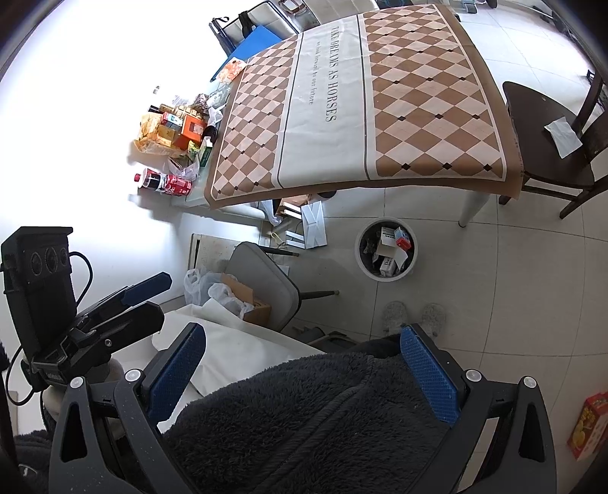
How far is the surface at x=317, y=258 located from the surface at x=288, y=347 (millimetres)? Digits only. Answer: 581
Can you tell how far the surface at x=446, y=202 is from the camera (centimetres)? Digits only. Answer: 87.9
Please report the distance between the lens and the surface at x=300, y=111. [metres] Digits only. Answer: 0.528
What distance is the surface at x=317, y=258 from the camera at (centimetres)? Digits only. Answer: 122.0
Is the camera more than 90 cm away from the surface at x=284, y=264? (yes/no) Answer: yes
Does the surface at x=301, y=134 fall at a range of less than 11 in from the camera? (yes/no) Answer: no
